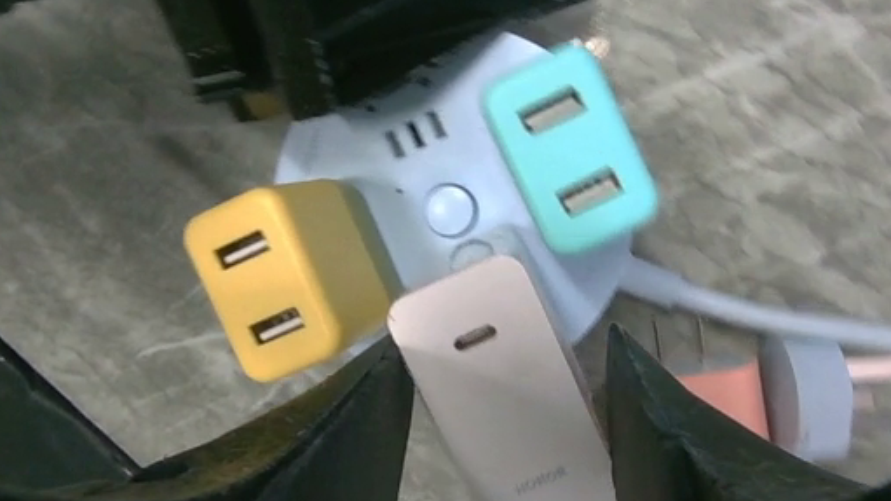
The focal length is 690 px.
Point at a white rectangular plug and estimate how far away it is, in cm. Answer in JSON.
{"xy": [501, 388], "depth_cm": 13.7}
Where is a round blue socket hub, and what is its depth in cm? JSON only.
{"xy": [454, 206], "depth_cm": 17.1}
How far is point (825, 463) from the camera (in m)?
0.217
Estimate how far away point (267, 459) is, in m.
0.079
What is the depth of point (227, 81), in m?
0.144
